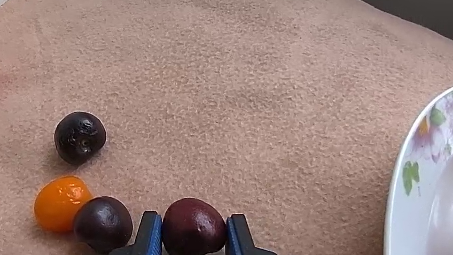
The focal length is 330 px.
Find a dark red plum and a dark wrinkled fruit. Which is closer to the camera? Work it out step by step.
Dark red plum: pixel (193, 234), depth ≈ 11.3 cm
Dark wrinkled fruit: pixel (79, 138), depth ≈ 15.7 cm
Compare the depths: 11.3 < 15.7
Closer: dark red plum
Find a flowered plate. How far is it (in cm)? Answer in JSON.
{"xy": [413, 145], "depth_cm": 10.7}
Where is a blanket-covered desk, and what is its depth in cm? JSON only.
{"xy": [213, 59], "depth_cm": 19.4}
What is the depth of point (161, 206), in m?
0.143
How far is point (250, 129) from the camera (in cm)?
16.1
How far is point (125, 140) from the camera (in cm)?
17.0
